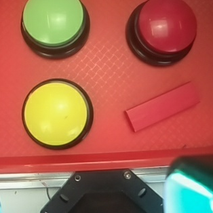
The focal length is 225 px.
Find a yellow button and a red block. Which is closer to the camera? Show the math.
Yellow button: pixel (57, 114), depth ≈ 24.6 cm
Red block: pixel (162, 106), depth ≈ 27.5 cm
Compare the depths: 24.6 < 27.5
Answer: yellow button
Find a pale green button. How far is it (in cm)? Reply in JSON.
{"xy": [53, 19], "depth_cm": 25.1}
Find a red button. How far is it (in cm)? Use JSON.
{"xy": [163, 26], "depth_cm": 24.9}
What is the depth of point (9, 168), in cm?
26.4
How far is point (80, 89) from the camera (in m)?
0.27
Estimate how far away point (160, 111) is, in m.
0.28
